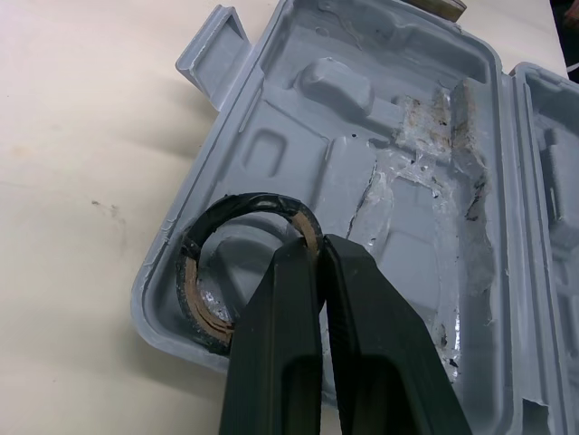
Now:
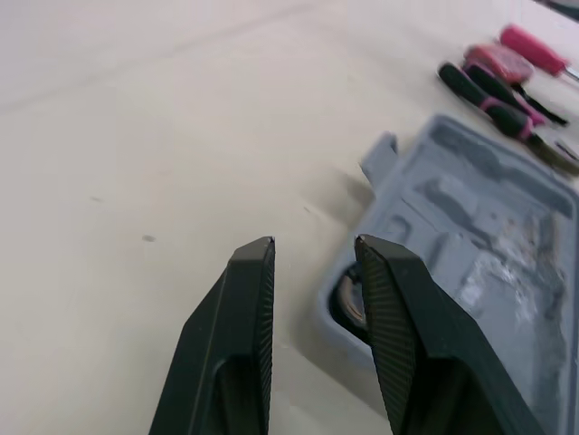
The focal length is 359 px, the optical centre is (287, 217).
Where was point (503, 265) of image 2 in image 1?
[413, 163]
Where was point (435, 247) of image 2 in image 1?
[321, 164]
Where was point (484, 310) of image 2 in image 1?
[395, 230]
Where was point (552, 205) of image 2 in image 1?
[462, 69]
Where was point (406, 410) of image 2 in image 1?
on the gripper
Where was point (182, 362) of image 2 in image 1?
on the gripper
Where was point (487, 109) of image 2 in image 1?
out of view
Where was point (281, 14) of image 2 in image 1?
out of view
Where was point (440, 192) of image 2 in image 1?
[320, 82]
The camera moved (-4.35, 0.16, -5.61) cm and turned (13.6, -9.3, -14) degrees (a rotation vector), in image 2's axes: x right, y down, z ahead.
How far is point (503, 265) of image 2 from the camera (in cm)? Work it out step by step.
In image 1: (413, 163)
Lens distortion: small
Corrected for the turn = (413, 163) rotated by (-13.6, 9.3, 14) degrees = (483, 289)
Shift in y = 289 - 265 = 24 px
Pixels from centre = 289 - 217 = 72 px
Depth = (focal length × move down - pixels from centre × move ahead) / shift = (359 × 0.16 - 72 × (-5.61)) / 24 = (57.44 - (-403.92)) / 24 = 461.36 / 24 = 19.2 cm
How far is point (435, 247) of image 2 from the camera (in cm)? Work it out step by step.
In image 1: (321, 164)
Lens distortion: small
Corrected for the turn = (321, 164) rotated by (-13.6, 9.3, 14) degrees = (382, 266)
Shift in x = 382 - 435 = -53 px
Pixels from centre = 382 - 287 = 95 px
Depth = (focal length × move right - pixels from centre × move ahead) / shift = (359 × (-4.35) - 95 × (-5.61)) / (-53) = (-1561.65 - (-532.95)) / (-53) = -1028.7 / (-53) = 19.4 cm
